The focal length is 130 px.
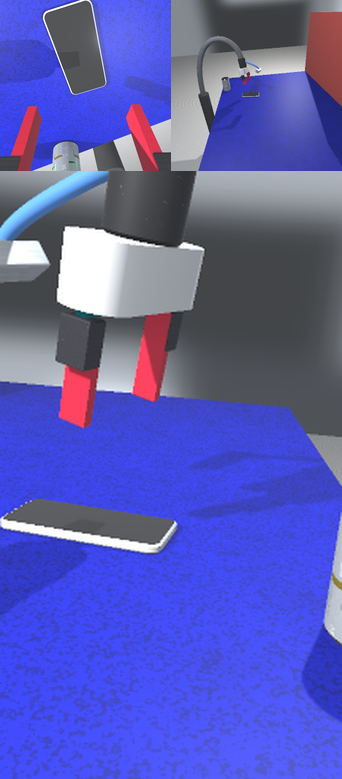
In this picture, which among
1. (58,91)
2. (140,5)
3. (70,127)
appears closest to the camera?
(140,5)

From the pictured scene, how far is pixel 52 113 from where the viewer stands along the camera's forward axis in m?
0.274

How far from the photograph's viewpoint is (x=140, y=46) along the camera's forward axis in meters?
0.226

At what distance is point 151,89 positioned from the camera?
0.282 meters

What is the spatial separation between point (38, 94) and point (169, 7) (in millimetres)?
262

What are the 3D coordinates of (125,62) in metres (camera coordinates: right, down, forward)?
(0.074, -0.043, 0.238)

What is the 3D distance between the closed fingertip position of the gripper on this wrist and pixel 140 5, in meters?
0.178

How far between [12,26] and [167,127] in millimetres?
1816

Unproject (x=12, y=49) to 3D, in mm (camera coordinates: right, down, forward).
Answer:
(-114, -56, 194)

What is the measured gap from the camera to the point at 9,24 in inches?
6.95

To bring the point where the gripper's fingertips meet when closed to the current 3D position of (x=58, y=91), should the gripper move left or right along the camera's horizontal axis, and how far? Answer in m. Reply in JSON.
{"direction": "left", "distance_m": 0.051}

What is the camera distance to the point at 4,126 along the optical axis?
271 millimetres

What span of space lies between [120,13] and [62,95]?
17.3 centimetres

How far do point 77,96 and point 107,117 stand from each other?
0.099m

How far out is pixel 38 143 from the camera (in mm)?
316

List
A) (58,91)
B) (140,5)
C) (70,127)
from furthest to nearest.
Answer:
(70,127)
(58,91)
(140,5)

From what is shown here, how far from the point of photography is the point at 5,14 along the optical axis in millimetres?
170

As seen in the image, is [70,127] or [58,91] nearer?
[58,91]

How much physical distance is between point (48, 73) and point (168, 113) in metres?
0.316

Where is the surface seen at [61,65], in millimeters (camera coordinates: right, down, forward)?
(-41, -33, 213)

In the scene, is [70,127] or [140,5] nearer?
[140,5]

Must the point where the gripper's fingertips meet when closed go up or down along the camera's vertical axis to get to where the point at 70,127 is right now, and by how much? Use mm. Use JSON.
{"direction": "down", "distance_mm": 75}

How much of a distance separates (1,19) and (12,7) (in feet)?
0.076

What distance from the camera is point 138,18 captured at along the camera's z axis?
7.92 inches

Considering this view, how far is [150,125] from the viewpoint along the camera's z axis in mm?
349
